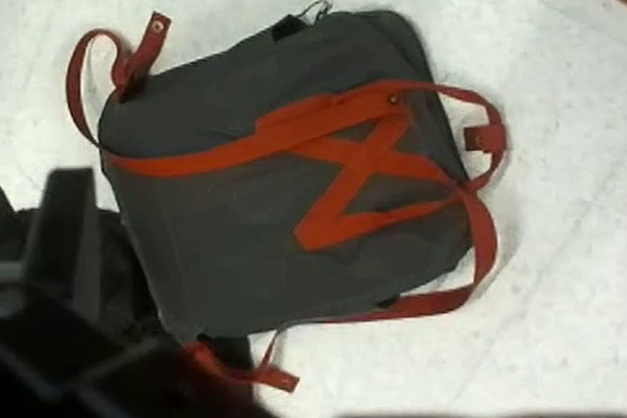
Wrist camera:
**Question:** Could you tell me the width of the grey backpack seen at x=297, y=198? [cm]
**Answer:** 40.8 centimetres

